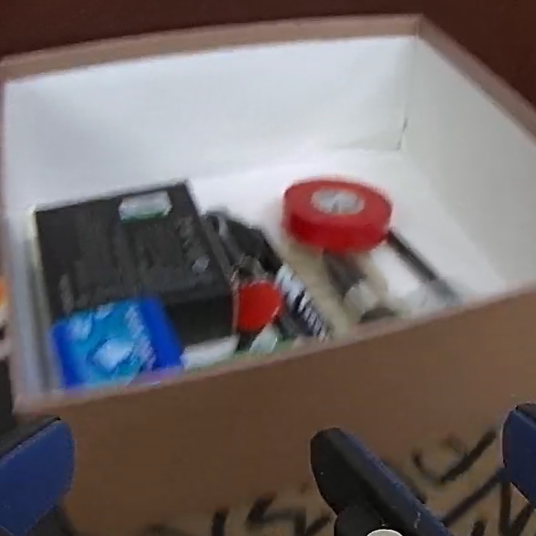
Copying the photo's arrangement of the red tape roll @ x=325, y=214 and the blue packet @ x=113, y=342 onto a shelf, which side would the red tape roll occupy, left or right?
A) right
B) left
A
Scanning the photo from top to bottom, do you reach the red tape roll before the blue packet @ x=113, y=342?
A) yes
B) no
A
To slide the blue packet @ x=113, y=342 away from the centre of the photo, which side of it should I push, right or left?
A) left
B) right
B
